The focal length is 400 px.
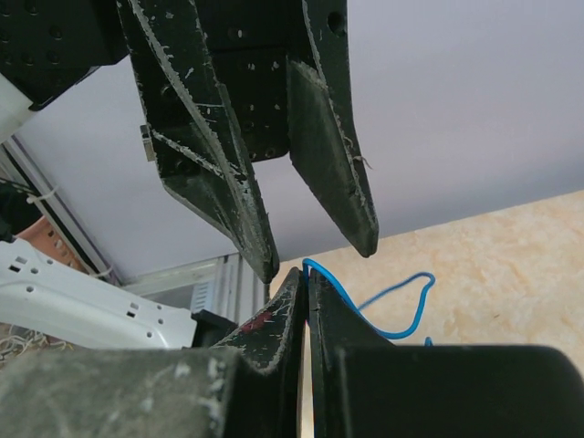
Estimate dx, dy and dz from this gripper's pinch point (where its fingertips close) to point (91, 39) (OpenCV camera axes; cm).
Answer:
(-11.0, -11.4, 6.1)

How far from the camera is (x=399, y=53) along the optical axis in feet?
1.832

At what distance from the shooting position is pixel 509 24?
54.0 cm

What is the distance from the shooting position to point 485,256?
59.3cm

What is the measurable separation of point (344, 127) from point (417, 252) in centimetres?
55.2

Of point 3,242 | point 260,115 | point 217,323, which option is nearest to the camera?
point 260,115

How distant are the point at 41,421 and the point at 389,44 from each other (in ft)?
1.978

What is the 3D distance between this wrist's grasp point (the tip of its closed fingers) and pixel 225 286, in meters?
0.570

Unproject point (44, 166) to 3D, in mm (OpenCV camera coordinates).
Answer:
(-381, -81, 634)

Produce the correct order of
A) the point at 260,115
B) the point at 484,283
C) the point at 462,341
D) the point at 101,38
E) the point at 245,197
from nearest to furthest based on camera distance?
the point at 245,197, the point at 260,115, the point at 101,38, the point at 462,341, the point at 484,283

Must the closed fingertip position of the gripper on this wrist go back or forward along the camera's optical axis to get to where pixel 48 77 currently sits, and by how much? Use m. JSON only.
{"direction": "forward", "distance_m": 0.079}

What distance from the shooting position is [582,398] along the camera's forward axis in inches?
1.19

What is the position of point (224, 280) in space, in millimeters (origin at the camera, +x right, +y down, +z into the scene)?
(-117, 109, 709)

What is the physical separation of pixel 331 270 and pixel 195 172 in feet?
1.708

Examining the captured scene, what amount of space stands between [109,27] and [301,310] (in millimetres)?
188

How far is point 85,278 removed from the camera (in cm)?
39.8

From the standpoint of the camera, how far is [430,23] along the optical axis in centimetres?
53.7

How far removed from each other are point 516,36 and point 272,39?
551mm

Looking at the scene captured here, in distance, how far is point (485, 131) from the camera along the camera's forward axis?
0.632m

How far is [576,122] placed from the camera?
0.629 metres

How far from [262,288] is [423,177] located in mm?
339

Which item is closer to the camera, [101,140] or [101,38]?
[101,38]

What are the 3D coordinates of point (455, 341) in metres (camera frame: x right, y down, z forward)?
(0.214, 0.160, 0.497)

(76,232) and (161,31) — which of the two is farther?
(76,232)

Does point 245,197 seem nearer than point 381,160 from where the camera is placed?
Yes

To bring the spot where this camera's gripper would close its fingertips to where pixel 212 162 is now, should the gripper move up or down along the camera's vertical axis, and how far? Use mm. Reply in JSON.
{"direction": "up", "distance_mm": 42}

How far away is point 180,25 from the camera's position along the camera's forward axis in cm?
12.4
